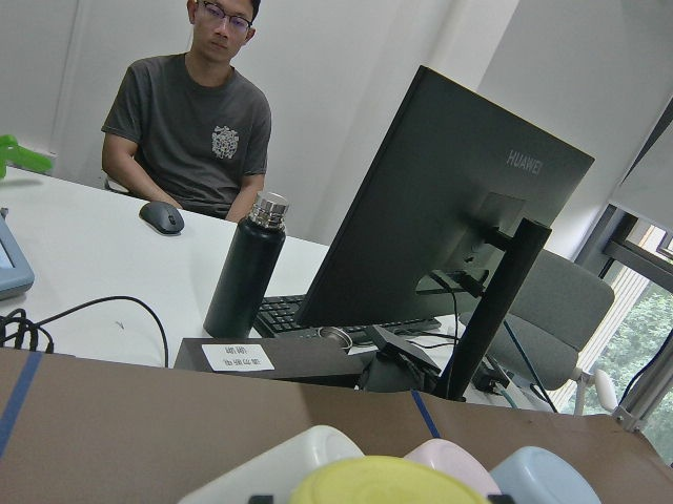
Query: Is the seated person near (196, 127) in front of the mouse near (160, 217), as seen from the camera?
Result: No.
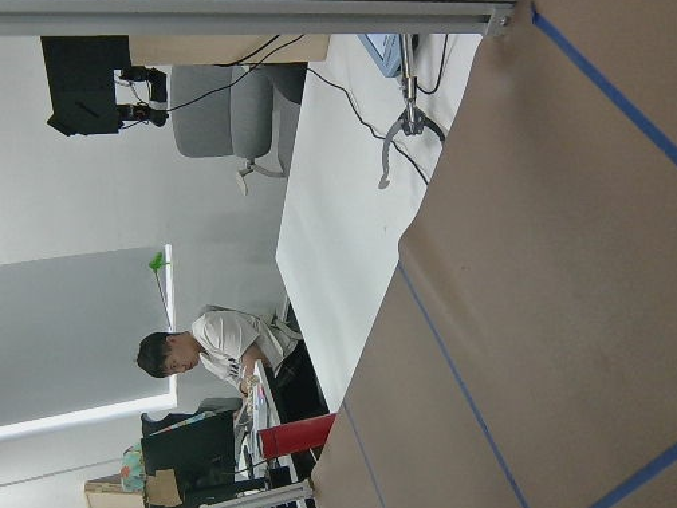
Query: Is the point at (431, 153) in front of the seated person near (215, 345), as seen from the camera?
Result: Yes.
